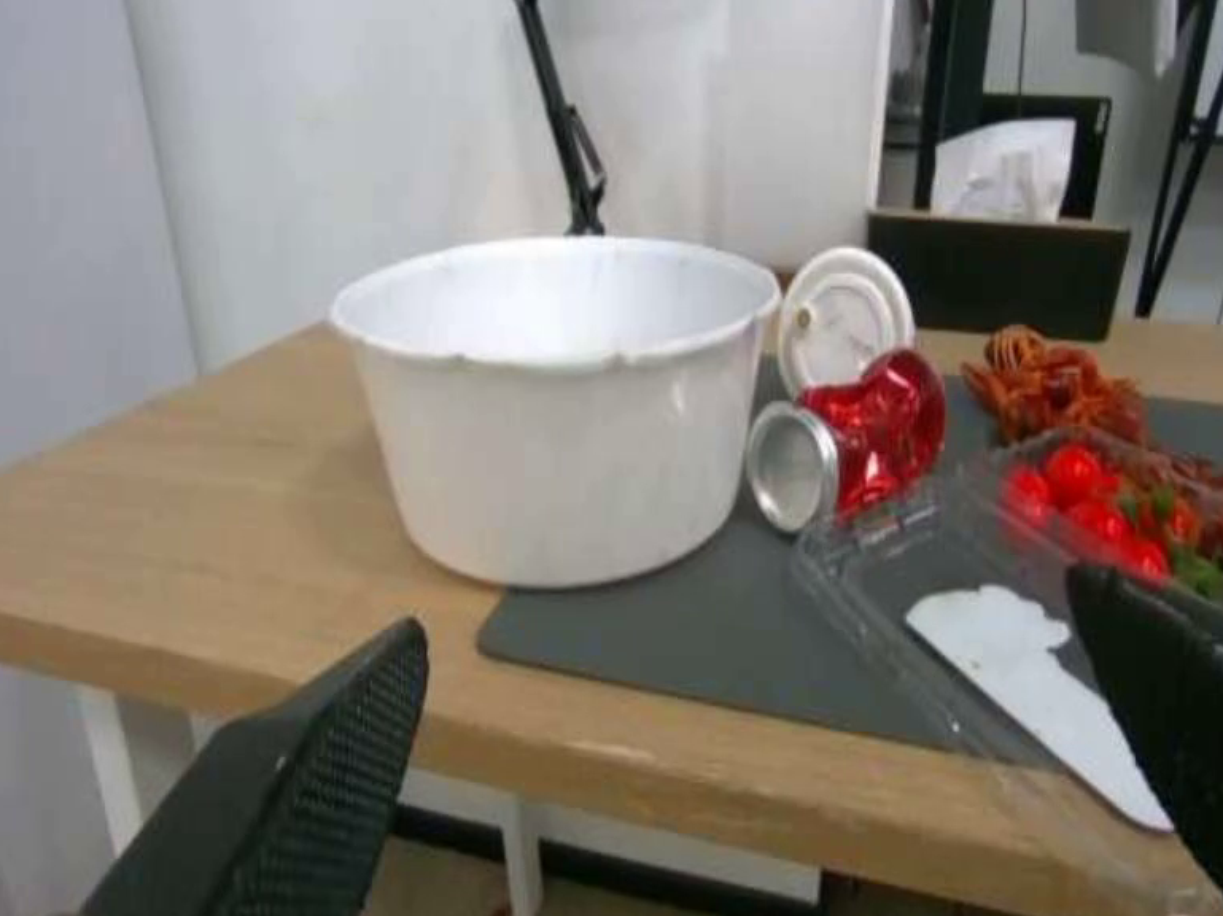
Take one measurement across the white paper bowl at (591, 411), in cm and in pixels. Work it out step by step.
Actual size ≈ 17.7 cm
Opposite edges: (371, 411), (749, 411)
Size in the image = 749 − 371 = 378 px
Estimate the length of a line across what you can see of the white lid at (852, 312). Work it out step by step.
Actual size ≈ 8.0 cm
Opposite edges: (780, 330), (907, 299)
Size in the image = √((907 − 780)² + (330 − 299)²) = 131 px
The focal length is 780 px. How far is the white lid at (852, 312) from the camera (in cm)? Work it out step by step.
Depth = focal length × actual size / size in the image = 780 × 8.0 / 131 = 47.6 cm
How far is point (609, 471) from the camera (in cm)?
33.6
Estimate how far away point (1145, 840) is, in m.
0.251
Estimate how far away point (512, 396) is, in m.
0.314
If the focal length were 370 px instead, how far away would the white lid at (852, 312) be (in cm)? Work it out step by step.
Depth = focal length × actual size / size in the image = 370 × 8.0 / 131 = 22.6 cm
